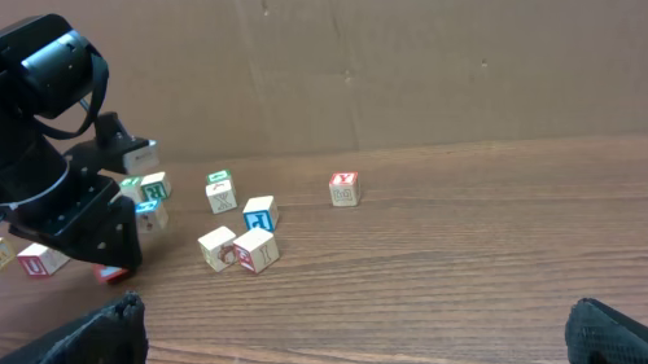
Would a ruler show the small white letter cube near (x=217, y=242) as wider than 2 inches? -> Nope
